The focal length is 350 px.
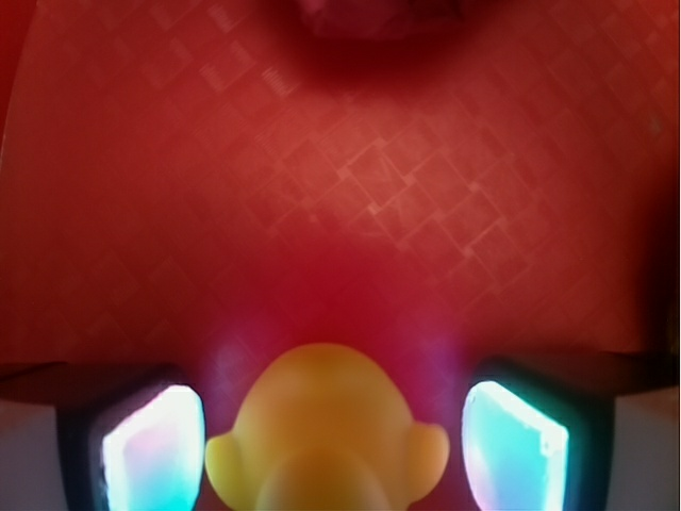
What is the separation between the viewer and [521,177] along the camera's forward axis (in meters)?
0.07

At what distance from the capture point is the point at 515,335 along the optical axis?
0.237 ft

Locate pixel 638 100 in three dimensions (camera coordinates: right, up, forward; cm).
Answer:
(7.0, 3.5, 6.9)

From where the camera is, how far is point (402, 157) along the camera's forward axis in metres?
0.07

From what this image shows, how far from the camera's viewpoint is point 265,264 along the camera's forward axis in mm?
72

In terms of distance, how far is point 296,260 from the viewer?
0.237 ft

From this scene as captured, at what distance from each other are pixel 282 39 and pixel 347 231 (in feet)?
0.14

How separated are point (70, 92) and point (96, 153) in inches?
0.60

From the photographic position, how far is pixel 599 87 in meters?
0.07

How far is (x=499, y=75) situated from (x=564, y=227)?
3.4 cm

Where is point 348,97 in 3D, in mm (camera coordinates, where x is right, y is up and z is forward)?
(5, 33, 70)

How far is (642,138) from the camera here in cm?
7.0

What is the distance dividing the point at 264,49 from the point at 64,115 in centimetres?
4.6

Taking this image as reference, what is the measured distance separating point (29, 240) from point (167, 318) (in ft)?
0.12

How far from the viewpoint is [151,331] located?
0.07 meters

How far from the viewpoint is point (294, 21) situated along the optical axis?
6.9cm

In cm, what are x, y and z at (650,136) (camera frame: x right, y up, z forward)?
(7.2, 2.7, 6.9)

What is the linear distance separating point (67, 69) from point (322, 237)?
67mm
